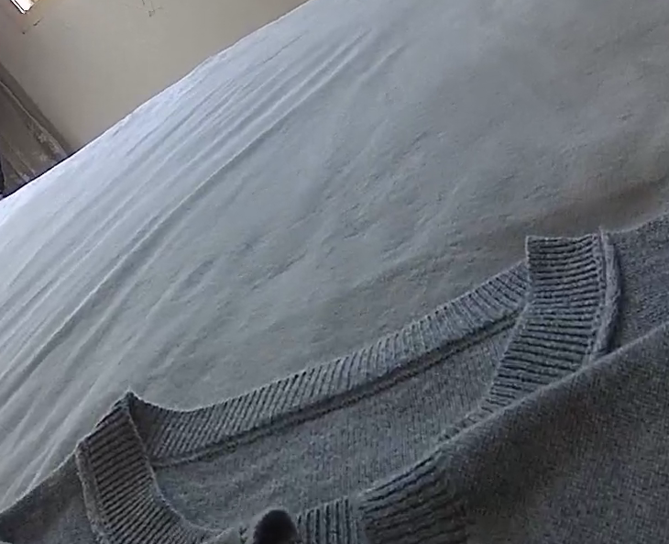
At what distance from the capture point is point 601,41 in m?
0.366

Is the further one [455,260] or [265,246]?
[265,246]

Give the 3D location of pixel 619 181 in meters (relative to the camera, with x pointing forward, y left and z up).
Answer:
(0.249, -0.110, 0.039)

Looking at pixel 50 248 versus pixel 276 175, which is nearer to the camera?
pixel 276 175

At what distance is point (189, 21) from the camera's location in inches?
85.22

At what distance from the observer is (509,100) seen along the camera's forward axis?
364mm

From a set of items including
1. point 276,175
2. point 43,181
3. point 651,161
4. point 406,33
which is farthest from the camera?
point 43,181

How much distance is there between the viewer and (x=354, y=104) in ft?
1.685

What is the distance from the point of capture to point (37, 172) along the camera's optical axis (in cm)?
231.7

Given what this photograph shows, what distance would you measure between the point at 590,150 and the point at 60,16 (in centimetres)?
231.3

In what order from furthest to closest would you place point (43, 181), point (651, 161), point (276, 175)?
point (43, 181), point (276, 175), point (651, 161)

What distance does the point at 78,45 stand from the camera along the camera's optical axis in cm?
221.1

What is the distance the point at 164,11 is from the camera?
7.063 ft

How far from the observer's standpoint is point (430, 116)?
1.328 ft

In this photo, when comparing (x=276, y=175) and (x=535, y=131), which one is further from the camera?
(x=276, y=175)

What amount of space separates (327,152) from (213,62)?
87.4 centimetres

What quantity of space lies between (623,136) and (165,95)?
3.591 ft

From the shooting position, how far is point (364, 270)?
0.301 meters

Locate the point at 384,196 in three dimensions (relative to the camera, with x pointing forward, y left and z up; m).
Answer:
(0.348, -0.026, 0.039)

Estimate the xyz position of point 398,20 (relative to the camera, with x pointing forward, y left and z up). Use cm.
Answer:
(67.9, -7.0, 26.4)

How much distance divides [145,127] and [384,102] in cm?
68.9

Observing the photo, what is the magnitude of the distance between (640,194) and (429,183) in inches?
4.67

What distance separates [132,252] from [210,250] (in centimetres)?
11.1
